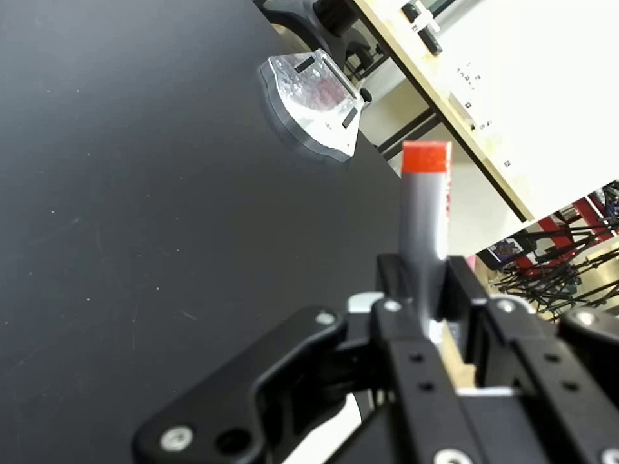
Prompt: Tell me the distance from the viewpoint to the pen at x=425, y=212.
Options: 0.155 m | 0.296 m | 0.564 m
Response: 0.155 m

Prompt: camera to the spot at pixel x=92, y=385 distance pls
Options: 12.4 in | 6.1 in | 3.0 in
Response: 12.4 in

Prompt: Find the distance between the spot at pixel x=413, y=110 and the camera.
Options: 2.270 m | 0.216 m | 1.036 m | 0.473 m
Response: 2.270 m

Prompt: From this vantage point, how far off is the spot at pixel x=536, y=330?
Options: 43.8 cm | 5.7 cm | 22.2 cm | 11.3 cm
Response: 11.3 cm

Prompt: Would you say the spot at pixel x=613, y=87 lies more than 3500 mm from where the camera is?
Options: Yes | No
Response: No

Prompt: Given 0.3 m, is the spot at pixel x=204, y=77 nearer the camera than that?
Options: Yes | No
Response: No

